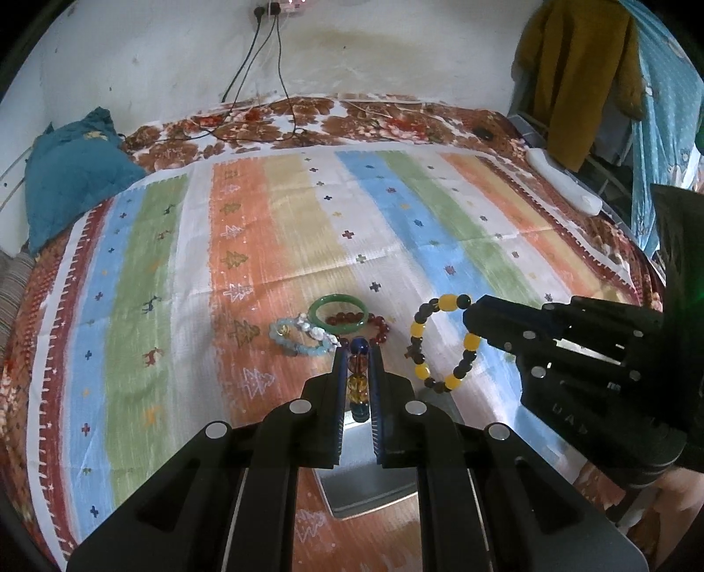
### Can you tell if the floral sheet @ column 307, row 118 is closer to the camera than the spot at pixel column 352, row 188?
A) Yes B) No
B

### Of the striped cloth @ column 396, row 229 and the shiny metal tray @ column 370, row 488, which sits deeper in the scene?
A) the striped cloth B) the shiny metal tray
A

### What's the spatial distance between the striped cloth @ column 396, row 229 and the spot at pixel column 302, row 355?
A) 281 mm B) 558 mm
A

### Which of the spot at pixel column 383, row 81 and the spot at pixel column 419, row 258 is at the front, depth-wise?
A) the spot at pixel column 383, row 81 B) the spot at pixel column 419, row 258
B

### Out of the spot at pixel column 319, row 493 and the spot at pixel column 291, row 375, which one is the farther away?
A) the spot at pixel column 319, row 493 B) the spot at pixel column 291, row 375
B

### What's the camera depth reading for the spot at pixel column 359, row 182?
A) 559 mm B) 333 mm
A

### Distance of the spot at pixel column 302, row 355 from the lens?
A) 648 mm B) 306 mm C) 211 mm D) 445 mm
B

